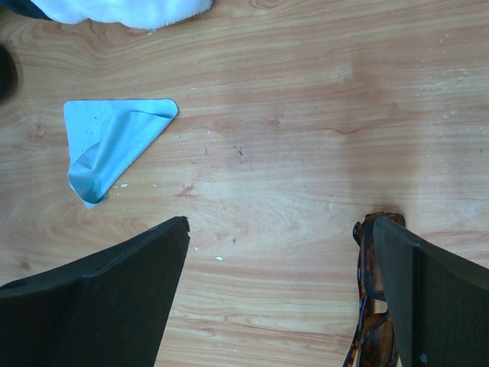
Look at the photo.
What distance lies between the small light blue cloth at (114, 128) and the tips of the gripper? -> 240 millimetres
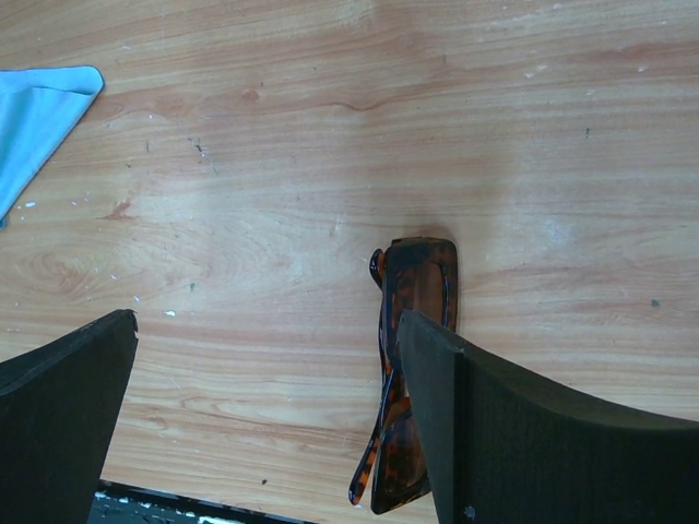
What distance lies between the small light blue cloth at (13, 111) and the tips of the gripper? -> 242 millimetres
